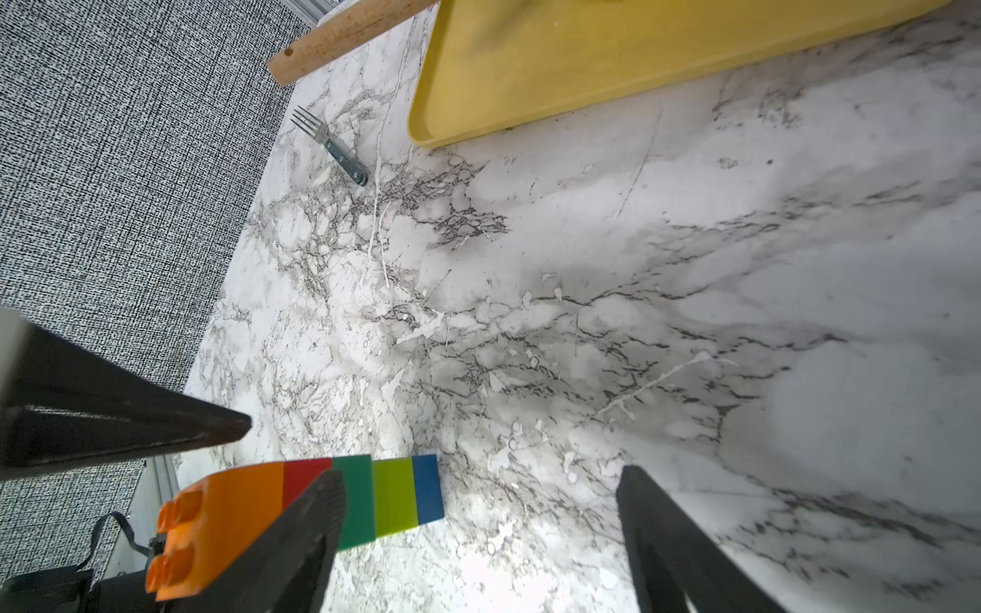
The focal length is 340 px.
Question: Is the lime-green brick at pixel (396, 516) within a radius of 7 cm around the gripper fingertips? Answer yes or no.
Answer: no

